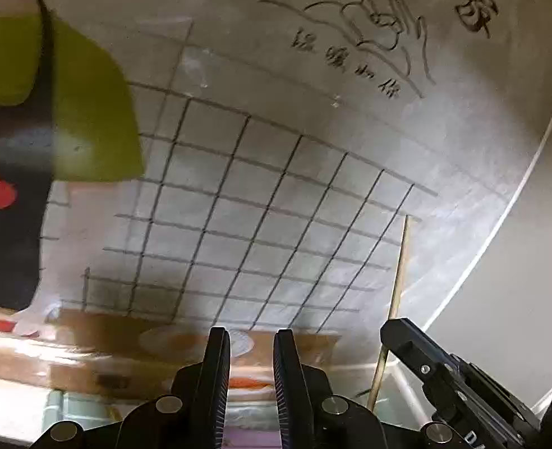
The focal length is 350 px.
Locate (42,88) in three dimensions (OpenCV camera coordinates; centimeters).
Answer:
(-13.8, -8.6, 16.1)

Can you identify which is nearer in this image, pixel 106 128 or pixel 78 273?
pixel 106 128

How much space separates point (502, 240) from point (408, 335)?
286 mm

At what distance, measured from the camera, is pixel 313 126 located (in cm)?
23.5

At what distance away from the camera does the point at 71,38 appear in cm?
15.3

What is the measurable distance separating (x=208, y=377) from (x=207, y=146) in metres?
0.166

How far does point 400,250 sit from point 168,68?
270 mm

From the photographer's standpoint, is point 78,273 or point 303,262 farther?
point 303,262

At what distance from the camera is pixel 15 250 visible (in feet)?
0.679

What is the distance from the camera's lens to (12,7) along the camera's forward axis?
12.6cm

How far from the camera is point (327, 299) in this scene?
341 mm

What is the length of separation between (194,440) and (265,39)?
0.208 m

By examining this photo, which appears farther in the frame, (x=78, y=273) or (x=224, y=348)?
(x=78, y=273)

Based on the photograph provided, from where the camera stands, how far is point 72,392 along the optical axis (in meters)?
0.281

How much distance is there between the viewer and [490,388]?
16.9cm

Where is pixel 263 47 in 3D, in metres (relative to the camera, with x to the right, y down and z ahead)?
(-0.006, -0.110, 0.195)

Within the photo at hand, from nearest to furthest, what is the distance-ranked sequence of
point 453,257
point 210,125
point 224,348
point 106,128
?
point 224,348 < point 106,128 < point 210,125 < point 453,257

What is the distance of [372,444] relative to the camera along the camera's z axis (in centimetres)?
6.3

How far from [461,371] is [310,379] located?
0.143 m

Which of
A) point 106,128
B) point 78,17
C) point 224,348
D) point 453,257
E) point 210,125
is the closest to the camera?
point 224,348

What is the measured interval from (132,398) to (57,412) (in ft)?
0.285

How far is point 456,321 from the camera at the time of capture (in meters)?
0.403

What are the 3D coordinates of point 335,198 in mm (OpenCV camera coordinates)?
(48, -21, 275)
